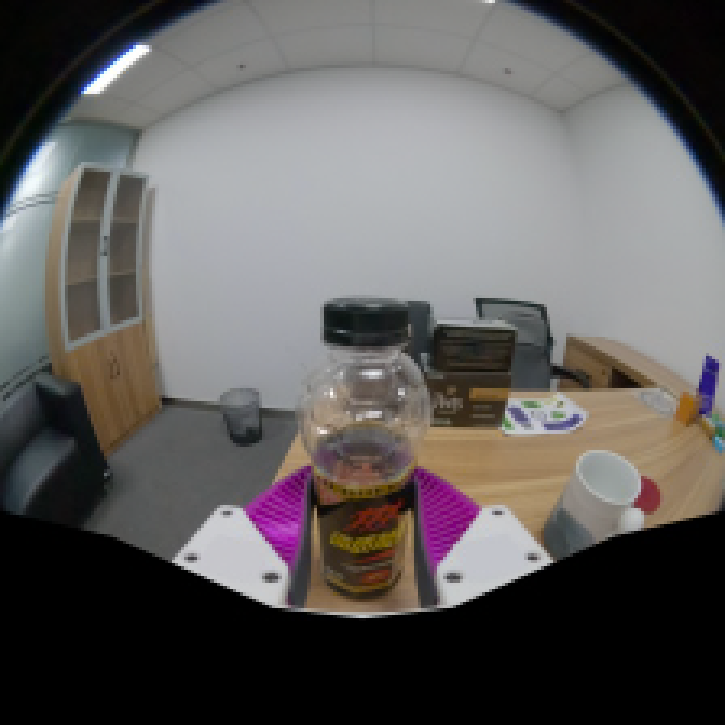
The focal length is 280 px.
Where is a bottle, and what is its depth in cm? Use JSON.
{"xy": [364, 415], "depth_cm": 9.8}
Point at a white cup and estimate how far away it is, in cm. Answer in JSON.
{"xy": [568, 525], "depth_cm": 17.4}
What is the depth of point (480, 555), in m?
0.066
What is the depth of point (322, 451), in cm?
10.2
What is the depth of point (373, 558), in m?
0.119
